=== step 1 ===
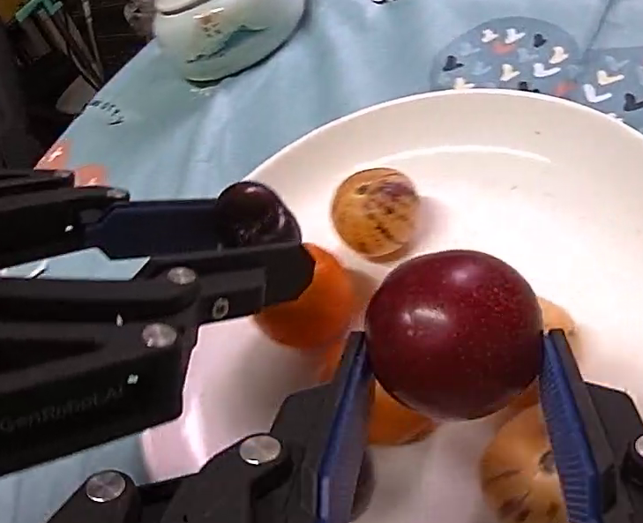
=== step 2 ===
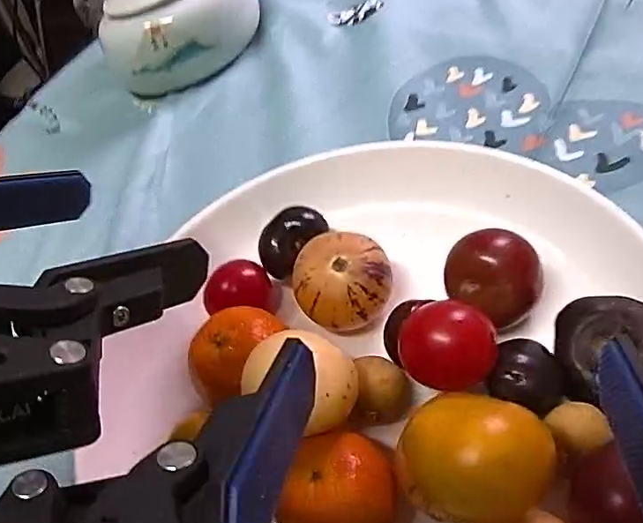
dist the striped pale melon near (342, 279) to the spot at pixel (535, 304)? Looks like 0.075 m.
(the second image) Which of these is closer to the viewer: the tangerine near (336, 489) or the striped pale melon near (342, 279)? The tangerine is the nearer one.
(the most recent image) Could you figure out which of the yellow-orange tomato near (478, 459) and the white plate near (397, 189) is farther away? The white plate sits farther back.
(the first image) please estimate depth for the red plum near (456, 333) It's roughly 0.105 m from the lens.
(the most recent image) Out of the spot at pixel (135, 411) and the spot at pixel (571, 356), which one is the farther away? The more distant is the spot at pixel (135, 411).
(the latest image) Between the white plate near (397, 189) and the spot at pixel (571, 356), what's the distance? approx 0.117 m
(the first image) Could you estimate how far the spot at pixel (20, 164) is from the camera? Approximately 1.829 m.
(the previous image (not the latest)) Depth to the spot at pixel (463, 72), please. About 0.324 m from the camera.
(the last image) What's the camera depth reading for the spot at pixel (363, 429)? The camera is 0.192 m from the spot at pixel (363, 429).
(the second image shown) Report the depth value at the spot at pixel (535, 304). It's roughly 0.190 m from the lens.
